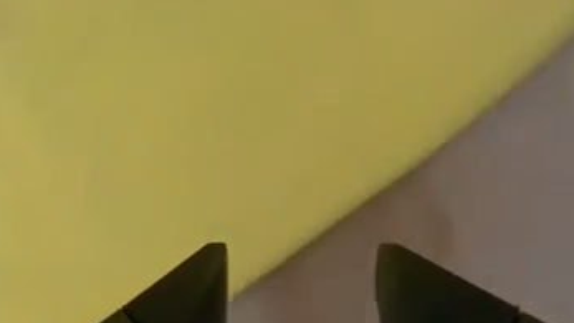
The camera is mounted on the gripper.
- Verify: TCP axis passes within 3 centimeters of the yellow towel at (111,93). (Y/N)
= N.
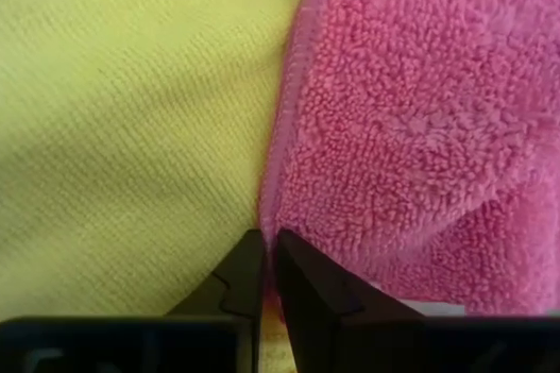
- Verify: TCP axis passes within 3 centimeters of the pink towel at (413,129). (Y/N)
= N.
